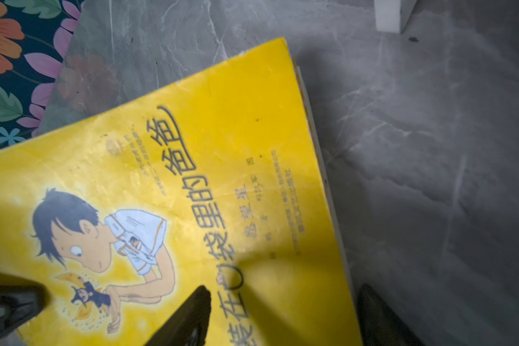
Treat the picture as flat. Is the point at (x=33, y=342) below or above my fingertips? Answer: The point at (x=33, y=342) appears below the fingertips in the picture.
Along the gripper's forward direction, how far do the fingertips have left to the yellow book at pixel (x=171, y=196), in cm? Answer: 3.3 cm from the fingertips.
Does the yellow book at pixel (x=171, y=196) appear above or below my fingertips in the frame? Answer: The yellow book at pixel (x=171, y=196) appears above the fingertips in the frame.
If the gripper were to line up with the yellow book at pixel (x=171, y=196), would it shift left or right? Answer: Easy: left.
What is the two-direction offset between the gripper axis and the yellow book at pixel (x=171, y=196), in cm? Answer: The gripper should go 5.7 cm left and 3.0 cm up.
